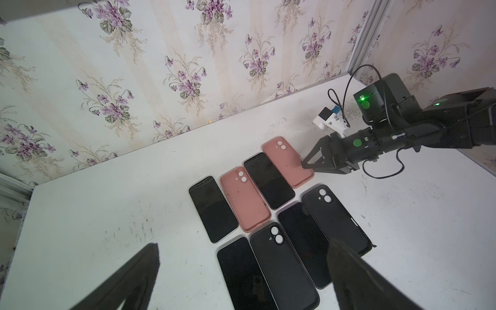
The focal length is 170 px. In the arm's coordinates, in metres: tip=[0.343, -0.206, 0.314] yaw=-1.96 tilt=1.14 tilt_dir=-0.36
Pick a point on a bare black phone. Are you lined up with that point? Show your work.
Bare black phone: at (269, 180)
Spot straight below the gripper: (256, 286)
Offset right in the image ≈ 0.043 m
Offset up in the image ≈ 0.210 m
Image right, in the arm's axes = (cos(yaw), sin(yaw)) = (cos(-1.96), sin(-1.96)) = (-0.379, -0.925)
Image up, in the arm's axes = (-sin(yaw), cos(yaw)) = (0.925, -0.379)
Move = offset right × image right + offset up × image up = 0.043 × (-0.379, -0.925) + 0.210 × (0.925, -0.379) = (0.178, -0.119) m
New position = tip + move = (0.343, -0.206) + (0.178, -0.119) = (0.521, -0.325) m
Length of the move = √(0.178² + (-0.119)²) = 0.214 m
Lined up (within 0.02 m)? 0.214 ≥ 0.02, so no
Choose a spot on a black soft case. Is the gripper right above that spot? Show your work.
Black soft case: at (335, 217)
Spot straight below the gripper: (256, 286)
Offset right in the image ≈ 0.184 m
Offset up in the image ≈ 0.118 m
Image right, in the arm's axes = (cos(yaw), sin(yaw)) = (cos(-1.96), sin(-1.96)) = (-0.379, -0.925)
Image up, in the arm's axes = (-sin(yaw), cos(yaw)) = (0.925, -0.379)
Move = offset right × image right + offset up × image up = 0.184 × (-0.379, -0.925) + 0.118 × (0.925, -0.379) = (0.039, -0.215) m
New position = tip + move = (0.343, -0.206) + (0.039, -0.215) = (0.382, -0.421) m
Length of the move = √(0.039² + (-0.215)²) = 0.219 m
Lined up (within 0.02 m)? 0.219 ≥ 0.02, so no
